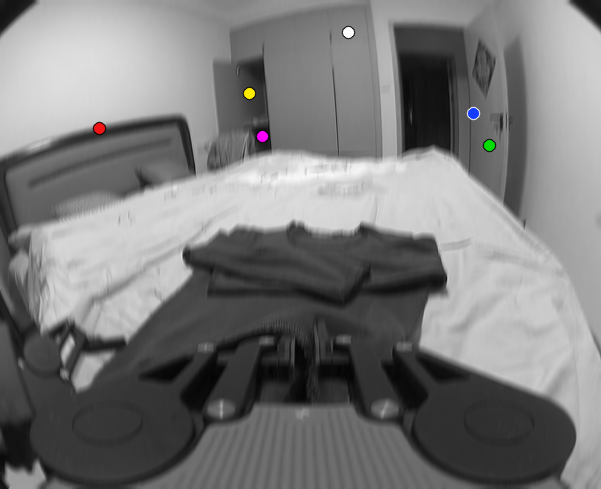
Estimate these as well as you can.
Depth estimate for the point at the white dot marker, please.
225 cm
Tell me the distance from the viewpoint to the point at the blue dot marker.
217 cm
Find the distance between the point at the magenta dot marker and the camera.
330 cm
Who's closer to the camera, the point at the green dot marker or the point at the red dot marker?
the point at the red dot marker
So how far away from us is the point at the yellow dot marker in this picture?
326 cm
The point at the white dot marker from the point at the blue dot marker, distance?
159 cm
